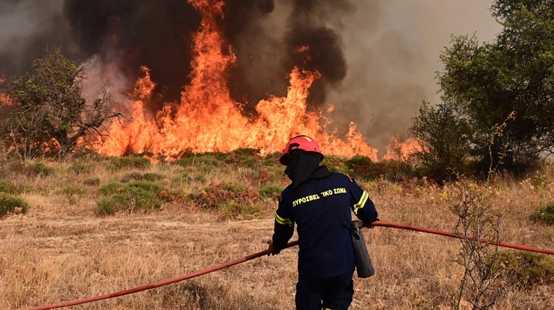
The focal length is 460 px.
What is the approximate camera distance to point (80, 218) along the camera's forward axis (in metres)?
12.0

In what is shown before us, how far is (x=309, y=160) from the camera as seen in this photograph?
13.0ft

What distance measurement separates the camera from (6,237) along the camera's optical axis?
9421mm

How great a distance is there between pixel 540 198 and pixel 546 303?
697 cm

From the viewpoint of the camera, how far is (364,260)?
3.91 meters

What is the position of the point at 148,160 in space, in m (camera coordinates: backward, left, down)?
(-24.48, 6.83, 0.29)

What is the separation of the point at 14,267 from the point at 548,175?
52.5ft

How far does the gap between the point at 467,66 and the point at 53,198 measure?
14876mm

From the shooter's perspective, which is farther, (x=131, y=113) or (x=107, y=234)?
(x=131, y=113)

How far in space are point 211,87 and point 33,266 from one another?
1311 inches

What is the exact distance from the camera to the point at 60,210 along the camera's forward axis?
12.8 m

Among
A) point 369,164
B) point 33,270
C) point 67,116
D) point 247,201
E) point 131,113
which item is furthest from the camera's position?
point 131,113

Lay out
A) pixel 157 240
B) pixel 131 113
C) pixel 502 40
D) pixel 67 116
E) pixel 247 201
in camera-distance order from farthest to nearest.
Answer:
pixel 131 113, pixel 67 116, pixel 502 40, pixel 247 201, pixel 157 240

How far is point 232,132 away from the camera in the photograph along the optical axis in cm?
3523

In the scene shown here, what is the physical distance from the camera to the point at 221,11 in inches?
1791

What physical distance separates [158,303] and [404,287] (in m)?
3.15

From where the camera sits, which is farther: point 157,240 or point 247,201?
point 247,201

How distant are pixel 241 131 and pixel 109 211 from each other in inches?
895

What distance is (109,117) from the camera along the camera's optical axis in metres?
26.4

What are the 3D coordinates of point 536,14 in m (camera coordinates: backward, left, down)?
(-15.96, -9.07, -4.91)

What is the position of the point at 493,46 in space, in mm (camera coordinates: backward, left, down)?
(-17021, -8059, -4032)

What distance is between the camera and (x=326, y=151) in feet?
101

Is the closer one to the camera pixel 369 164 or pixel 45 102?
pixel 369 164
